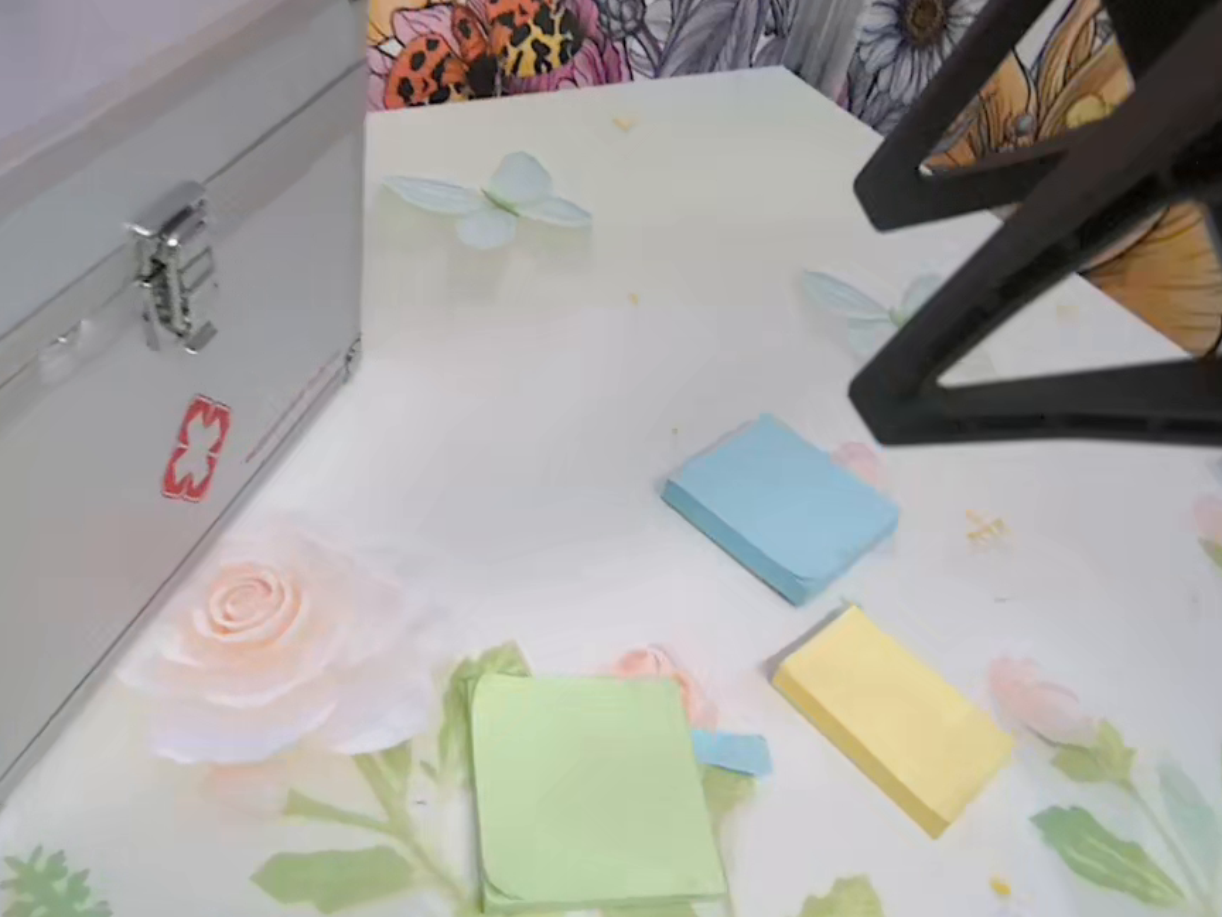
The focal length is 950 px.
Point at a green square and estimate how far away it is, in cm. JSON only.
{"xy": [596, 827], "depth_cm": 31.2}
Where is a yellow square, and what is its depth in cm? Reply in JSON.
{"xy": [879, 702], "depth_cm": 35.7}
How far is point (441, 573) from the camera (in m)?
0.373
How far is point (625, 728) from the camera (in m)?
0.338
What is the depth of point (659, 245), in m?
0.565
